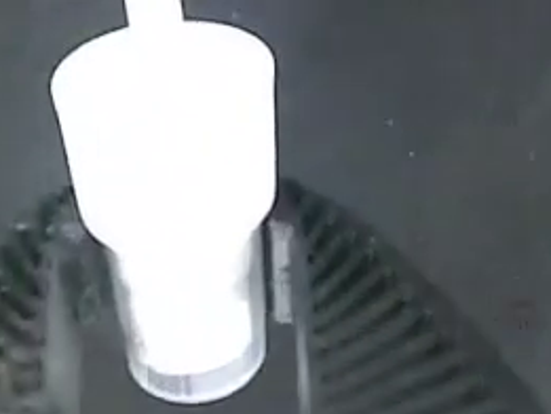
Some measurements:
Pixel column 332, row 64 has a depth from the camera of 17.3cm.
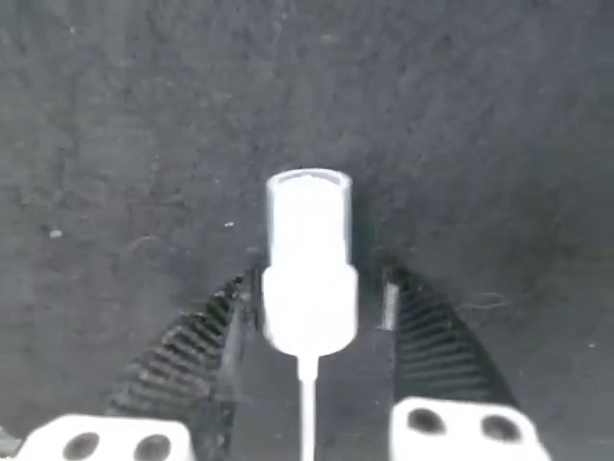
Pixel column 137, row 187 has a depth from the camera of 10.9cm.
